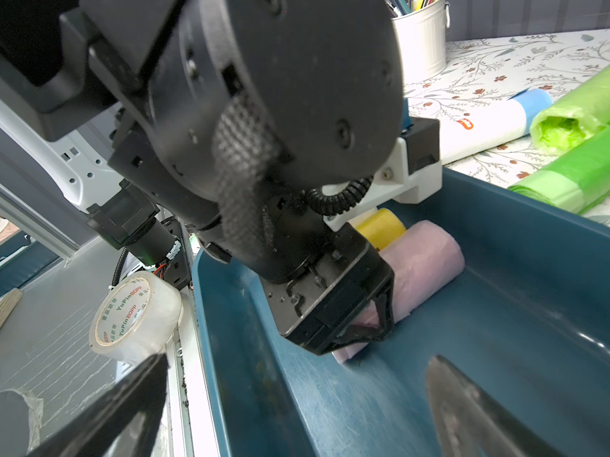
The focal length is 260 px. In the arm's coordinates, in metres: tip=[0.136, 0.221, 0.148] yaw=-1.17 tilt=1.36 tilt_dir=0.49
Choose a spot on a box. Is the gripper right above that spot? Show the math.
Box: at (541, 244)
Going straight down, the gripper lands: below the image
Gap right in the image ≈ 0.143 m
Gap up in the image ≈ 0.089 m
Image right, in the arm's axes = (cos(yaw), sin(yaw)) = (cos(-1.17), sin(-1.17)) = (0.390, -0.921)
Image up, in the arm's axes = (-sin(yaw), cos(yaw)) = (0.921, 0.390)
Move = gap right × image right + gap up × image up = 0.143 × (0.390, -0.921) + 0.089 × (0.921, 0.390) = (0.138, -0.097) m
Target = tip + move = (0.136, 0.221) + (0.138, -0.097) = (0.274, 0.124) m
Distance to move = √(0.138² + (-0.097)²) = 0.169 m
Lined up (within 0.02 m)? 0.169 ≥ 0.02, so no
